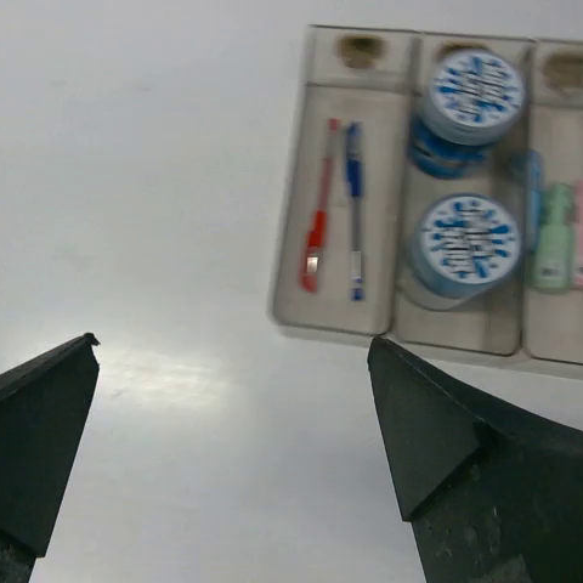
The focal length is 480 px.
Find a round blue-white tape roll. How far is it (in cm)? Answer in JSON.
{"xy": [464, 252], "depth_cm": 28.6}
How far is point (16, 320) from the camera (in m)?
0.383
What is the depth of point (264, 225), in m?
0.383
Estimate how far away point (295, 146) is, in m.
0.396
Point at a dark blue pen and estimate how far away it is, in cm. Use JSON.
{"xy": [354, 170], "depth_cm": 38.6}
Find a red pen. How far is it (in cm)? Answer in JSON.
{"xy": [316, 237], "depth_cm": 37.6}
